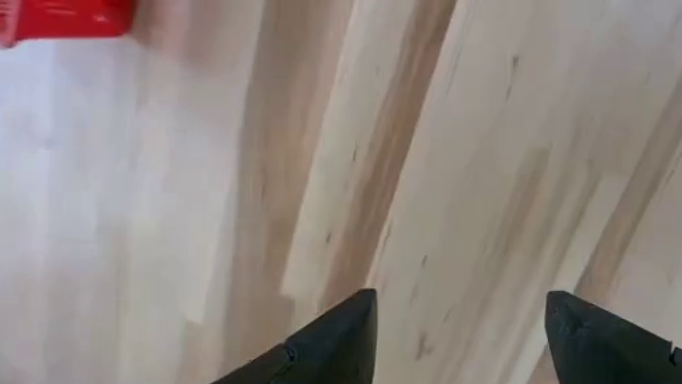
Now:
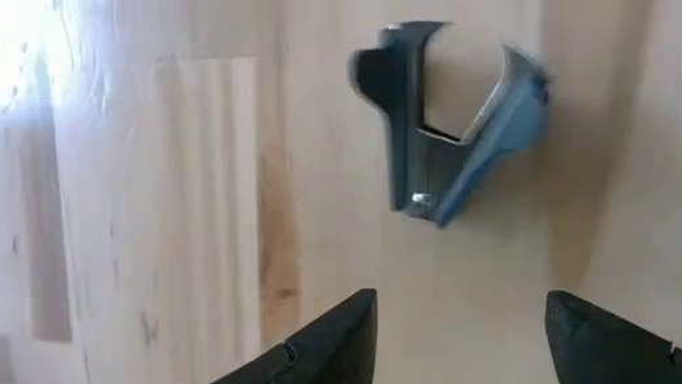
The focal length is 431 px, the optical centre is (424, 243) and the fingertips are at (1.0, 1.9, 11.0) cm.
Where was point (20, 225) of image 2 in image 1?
[340, 223]
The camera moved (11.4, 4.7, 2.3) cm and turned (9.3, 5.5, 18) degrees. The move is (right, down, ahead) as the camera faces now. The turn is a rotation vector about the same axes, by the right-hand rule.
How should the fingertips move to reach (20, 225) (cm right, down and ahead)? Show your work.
Match in image 1: (340, 223)
Lens distortion: small
With the camera's turn undone = (340, 223) rotated by (-9.3, -5.5, -18) degrees = (305, 327)
Disparity in x = 305 − 20 = 285 px
Pixels from centre = 305 − 424 = -119 px
Depth = (focal length × move right − pixels from centre × move ahead) / disparity = (431 × 11.4 − (-119) × 2.3) / 285 = (4913.4 − (-273.7)) / 285 = 5187.1 / 285 = 18.2 cm
Right of the camera ≈ -17.3 cm
Down from the camera ≈ -0.8 cm
From the fingertips = (right, down, depth) − fingertips = (-17.3, -0.8, 18.2) − (1.0, 1.9, 11.0) = (-18.3, -2.7, 7.2) cm
Would closing now pinch that exact spot? no
